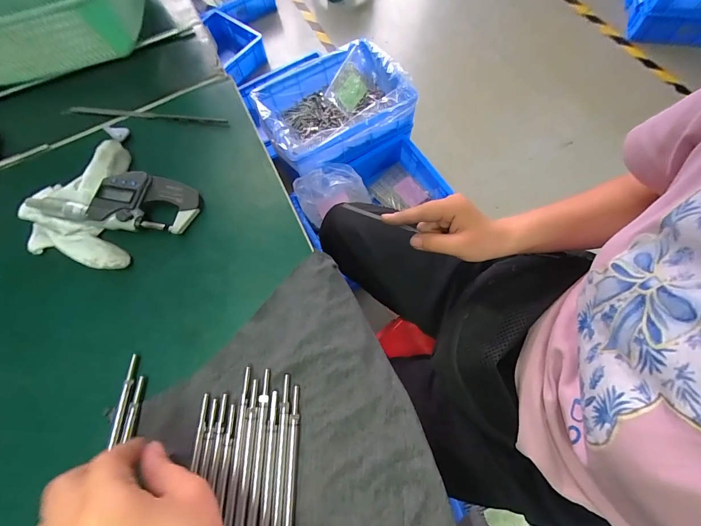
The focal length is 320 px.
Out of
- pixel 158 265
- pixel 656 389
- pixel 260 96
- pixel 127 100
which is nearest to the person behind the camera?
pixel 656 389

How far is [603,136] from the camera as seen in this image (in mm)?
1267

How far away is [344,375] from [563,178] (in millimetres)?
1588

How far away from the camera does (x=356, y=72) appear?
93.4 centimetres

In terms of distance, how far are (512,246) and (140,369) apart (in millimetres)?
368

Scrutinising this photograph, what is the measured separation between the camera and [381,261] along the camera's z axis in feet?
1.737

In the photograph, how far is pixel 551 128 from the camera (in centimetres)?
133.4

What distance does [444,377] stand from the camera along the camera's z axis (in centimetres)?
39.9

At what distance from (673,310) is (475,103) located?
1497 millimetres

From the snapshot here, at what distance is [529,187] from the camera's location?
4.984 feet

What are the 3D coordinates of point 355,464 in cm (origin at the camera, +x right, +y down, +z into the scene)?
(0.4, 14.3, 22.7)

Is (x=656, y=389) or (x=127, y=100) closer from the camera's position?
(x=656, y=389)

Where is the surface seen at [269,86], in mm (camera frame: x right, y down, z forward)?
(-229, -500, 901)

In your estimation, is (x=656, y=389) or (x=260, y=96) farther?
(x=260, y=96)

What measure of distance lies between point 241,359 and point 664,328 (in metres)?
0.287

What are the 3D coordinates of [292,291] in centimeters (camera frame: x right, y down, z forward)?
(-5.0, 2.5, 27.5)

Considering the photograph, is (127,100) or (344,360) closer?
(344,360)

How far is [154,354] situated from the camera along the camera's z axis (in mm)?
266

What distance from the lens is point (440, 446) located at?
0.411 metres

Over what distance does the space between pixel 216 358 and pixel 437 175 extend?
0.800m

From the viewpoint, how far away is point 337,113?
3.154 feet

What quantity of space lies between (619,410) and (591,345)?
2.15 inches

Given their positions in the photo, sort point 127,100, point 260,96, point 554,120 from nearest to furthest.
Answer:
point 127,100 < point 260,96 < point 554,120
